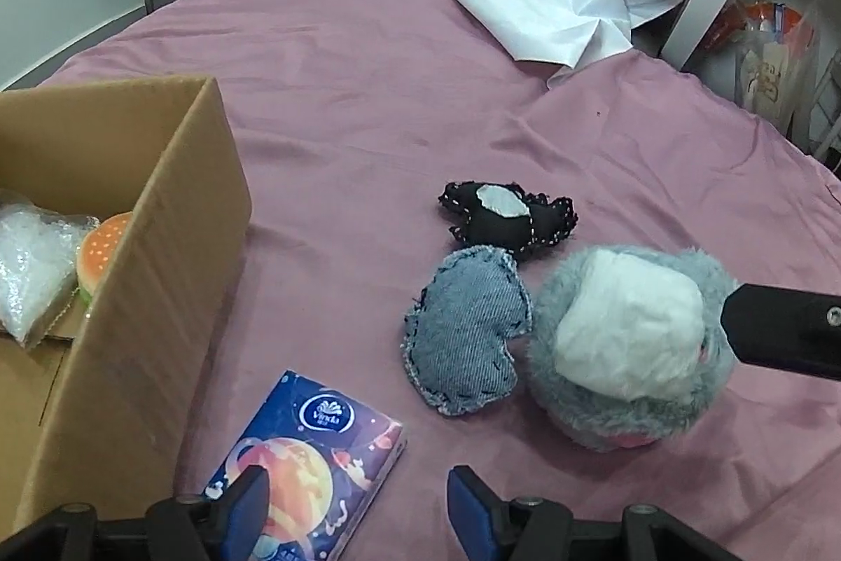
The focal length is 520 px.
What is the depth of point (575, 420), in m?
0.17
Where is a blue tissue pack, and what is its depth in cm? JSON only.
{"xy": [328, 449], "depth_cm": 17.6}
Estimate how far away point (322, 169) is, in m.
0.27
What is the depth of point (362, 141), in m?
0.30
